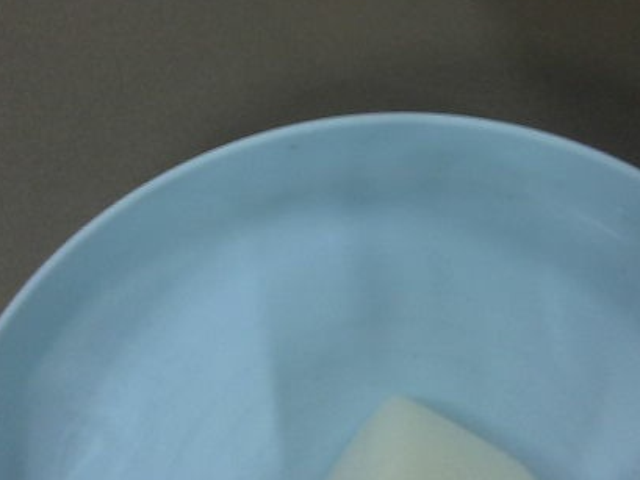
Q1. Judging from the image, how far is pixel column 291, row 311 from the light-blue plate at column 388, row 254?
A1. 2.3 centimetres.

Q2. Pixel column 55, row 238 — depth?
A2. 15.7 centimetres.

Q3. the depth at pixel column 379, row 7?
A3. 14.8 centimetres.

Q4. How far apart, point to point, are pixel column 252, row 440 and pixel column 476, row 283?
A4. 5.7 centimetres.

